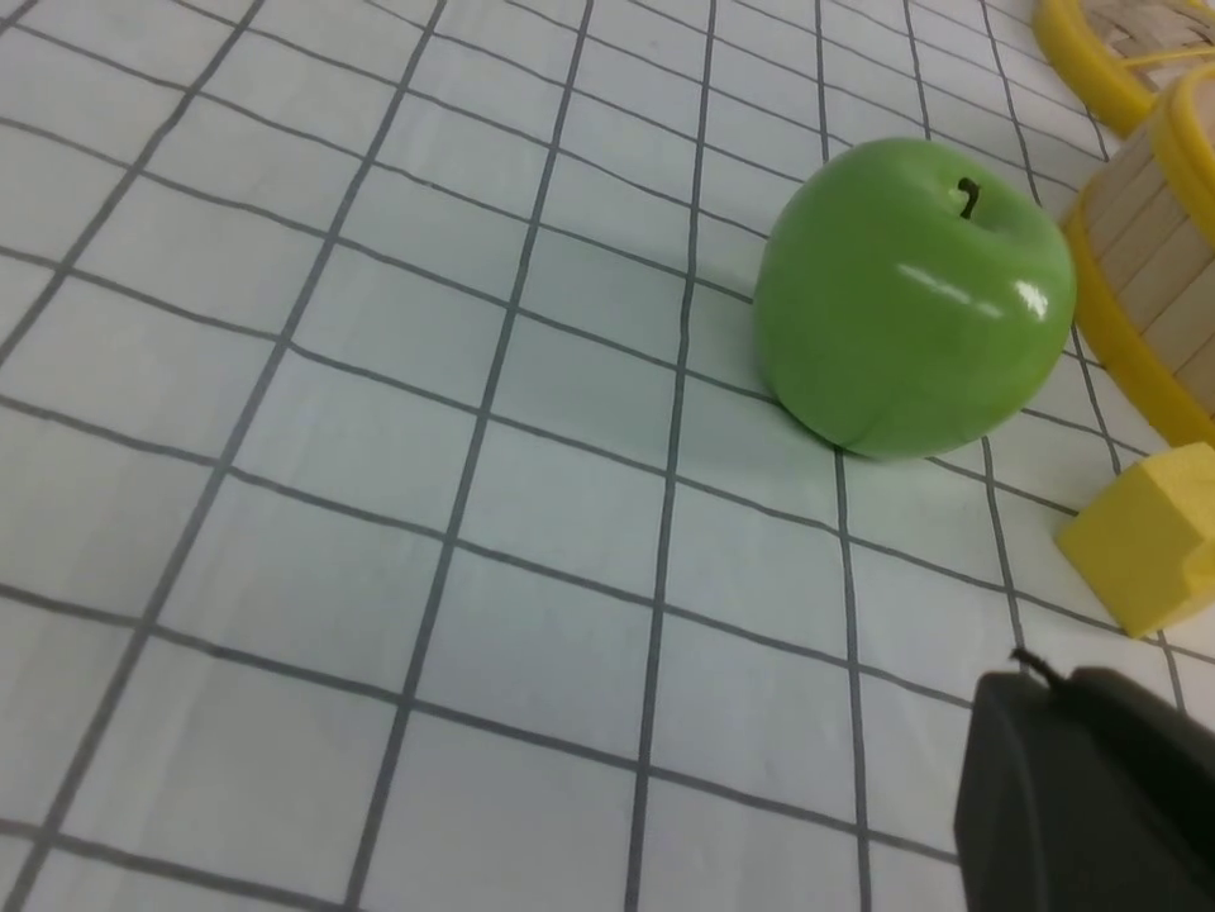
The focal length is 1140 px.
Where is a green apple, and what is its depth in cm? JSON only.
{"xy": [914, 293], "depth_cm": 27.0}
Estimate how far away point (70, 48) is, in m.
0.30
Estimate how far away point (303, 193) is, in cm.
30.1
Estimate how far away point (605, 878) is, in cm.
21.1
